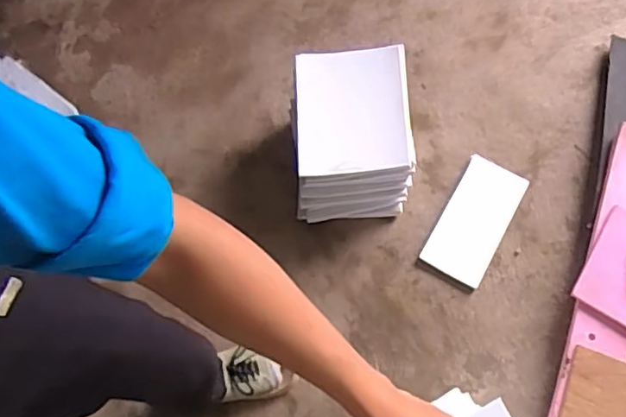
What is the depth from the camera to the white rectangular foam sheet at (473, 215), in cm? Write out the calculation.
Opposite edges: (500, 166), (446, 277)
Physical size parallel to the image plane ≈ 26.7 cm
Size in the image = √((500 - 446)² + (277 - 166)²) = 123 px
Focal length ≈ 570 px
Depth = focal length · physical size / size in the image = 570 · 26.7 / 123 = 123.7 cm
